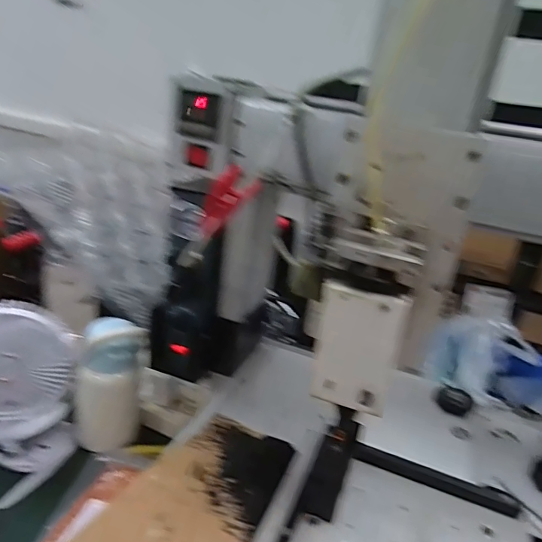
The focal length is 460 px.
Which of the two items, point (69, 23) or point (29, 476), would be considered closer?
point (29, 476)

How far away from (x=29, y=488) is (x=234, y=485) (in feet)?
1.022

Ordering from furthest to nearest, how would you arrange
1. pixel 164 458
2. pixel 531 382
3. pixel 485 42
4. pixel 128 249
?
pixel 531 382, pixel 128 249, pixel 164 458, pixel 485 42

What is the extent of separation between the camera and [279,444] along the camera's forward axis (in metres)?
0.469

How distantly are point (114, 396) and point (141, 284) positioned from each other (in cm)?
16.8

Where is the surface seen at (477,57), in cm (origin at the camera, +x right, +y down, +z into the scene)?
(15.1, -15.6, 34.0)

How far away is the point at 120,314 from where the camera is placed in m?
0.668

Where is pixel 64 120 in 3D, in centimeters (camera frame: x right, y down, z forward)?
(-64.7, -47.3, 145.1)

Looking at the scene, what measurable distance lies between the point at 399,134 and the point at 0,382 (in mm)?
549

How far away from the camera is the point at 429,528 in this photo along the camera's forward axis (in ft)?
1.217

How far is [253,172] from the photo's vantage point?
48.6cm

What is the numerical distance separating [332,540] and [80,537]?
0.193 m

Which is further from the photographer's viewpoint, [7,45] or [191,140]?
[7,45]

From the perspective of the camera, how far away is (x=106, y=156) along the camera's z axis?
0.873 m

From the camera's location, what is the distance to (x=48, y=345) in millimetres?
583

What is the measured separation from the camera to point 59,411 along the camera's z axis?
2.050 ft

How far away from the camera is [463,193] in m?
0.352

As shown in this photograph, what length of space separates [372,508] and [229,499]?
124mm

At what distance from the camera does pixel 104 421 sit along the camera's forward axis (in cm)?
63.5

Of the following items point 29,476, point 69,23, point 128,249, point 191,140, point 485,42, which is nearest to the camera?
point 485,42

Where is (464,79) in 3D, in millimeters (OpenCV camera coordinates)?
(145, -144, 347)

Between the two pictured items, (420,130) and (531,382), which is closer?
(420,130)

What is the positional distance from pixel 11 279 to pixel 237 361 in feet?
1.976
